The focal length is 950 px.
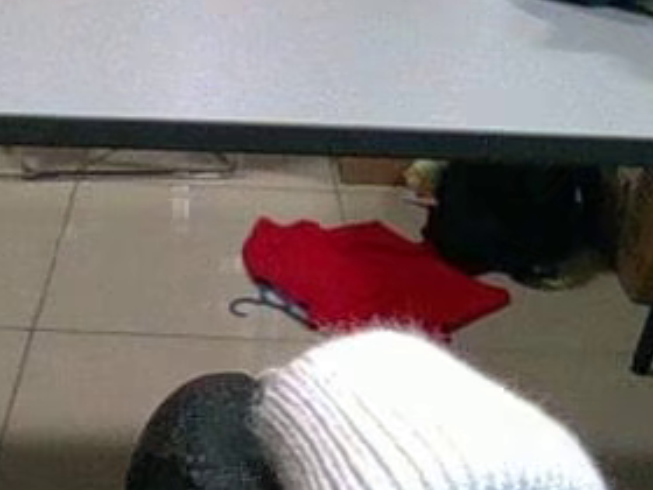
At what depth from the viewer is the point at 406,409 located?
0.219ft

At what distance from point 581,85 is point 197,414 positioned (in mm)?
565

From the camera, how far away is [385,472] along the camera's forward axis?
0.063 meters

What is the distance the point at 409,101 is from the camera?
21.83 inches

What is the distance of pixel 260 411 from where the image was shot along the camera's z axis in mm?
73

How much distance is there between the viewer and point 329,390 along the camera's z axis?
0.070 m

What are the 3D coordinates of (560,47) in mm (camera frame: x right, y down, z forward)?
(150, -126, 661)

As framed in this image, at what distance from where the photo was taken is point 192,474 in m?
0.067

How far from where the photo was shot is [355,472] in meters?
0.063

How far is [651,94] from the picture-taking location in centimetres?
59.8

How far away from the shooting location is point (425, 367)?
0.071m

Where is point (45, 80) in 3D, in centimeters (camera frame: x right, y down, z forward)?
(-16.0, -9.3, 54.0)

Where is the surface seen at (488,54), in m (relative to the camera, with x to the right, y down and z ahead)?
(0.101, -0.119, 0.640)
